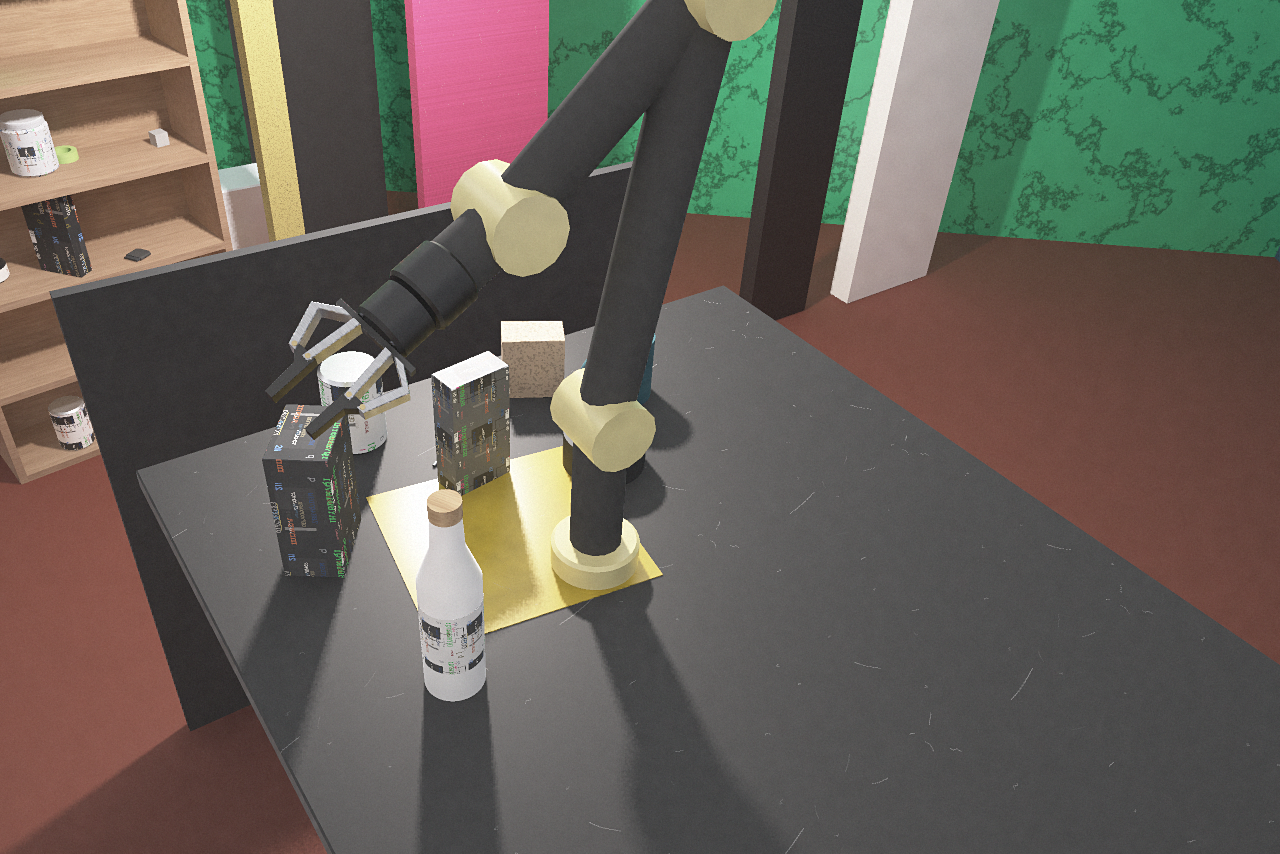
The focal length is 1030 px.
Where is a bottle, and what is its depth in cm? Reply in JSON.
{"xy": [450, 604], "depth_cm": 90.8}
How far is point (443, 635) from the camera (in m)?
0.932
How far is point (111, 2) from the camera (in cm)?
212.6
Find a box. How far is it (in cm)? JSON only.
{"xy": [533, 357], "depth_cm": 135.5}
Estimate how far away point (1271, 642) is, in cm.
218.2
